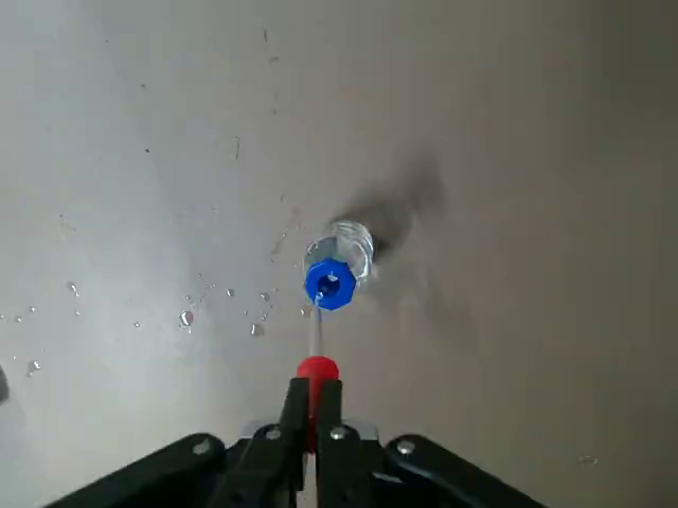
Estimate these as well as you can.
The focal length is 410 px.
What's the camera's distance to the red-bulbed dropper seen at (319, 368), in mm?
156 mm

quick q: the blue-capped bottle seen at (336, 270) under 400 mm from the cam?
yes

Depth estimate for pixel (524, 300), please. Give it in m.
0.382 m

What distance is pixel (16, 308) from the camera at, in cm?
43.2 cm

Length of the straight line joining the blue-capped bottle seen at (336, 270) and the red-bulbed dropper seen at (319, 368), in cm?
12.7 cm

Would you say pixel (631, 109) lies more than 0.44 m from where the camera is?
no

